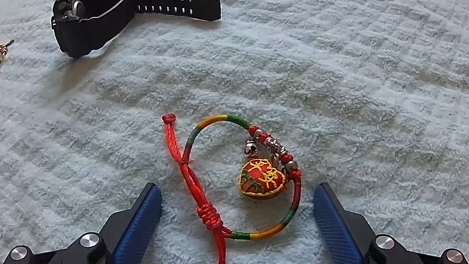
Which is more close to camera, the watch at x=104, y=16 or the charm at x=260, y=182?

The charm.

Would you mind estimating how wide the charm at x=260, y=182 is? No need to be exact. Don't use digits.

Two centimetres.

